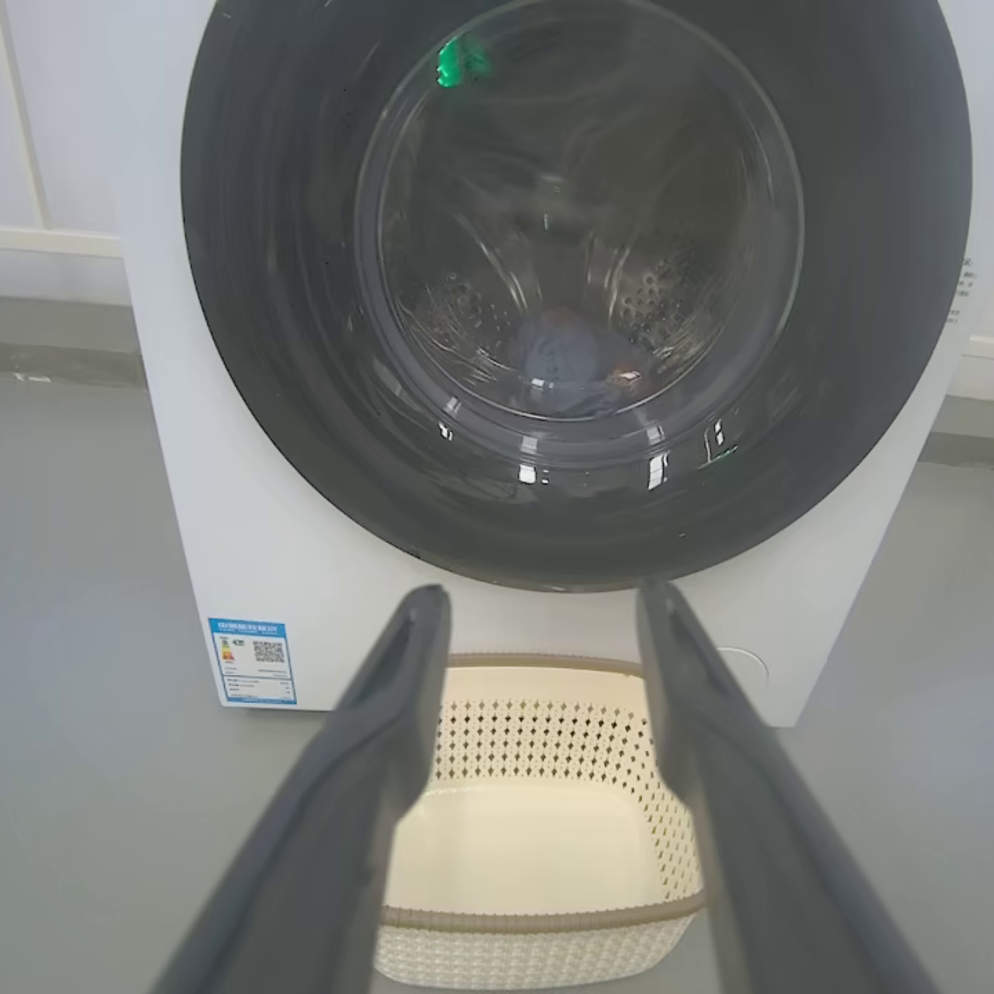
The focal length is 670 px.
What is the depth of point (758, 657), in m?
0.62
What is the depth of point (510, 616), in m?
0.57
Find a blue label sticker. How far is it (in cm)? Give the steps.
Pixel: (251, 650)
Opposite edges: (218, 667), (289, 655)
Apparent size = sqrt((289 - 218)^2 + (667 - 655)^2) = 72 px
Actual size ≈ 6.6 cm
Distance from the camera = focal length * actual size / apparent size = 670 * 6.6 / 72 = 61.4 cm
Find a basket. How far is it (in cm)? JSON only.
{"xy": [546, 878], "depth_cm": 53.7}
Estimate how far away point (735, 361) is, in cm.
49.0
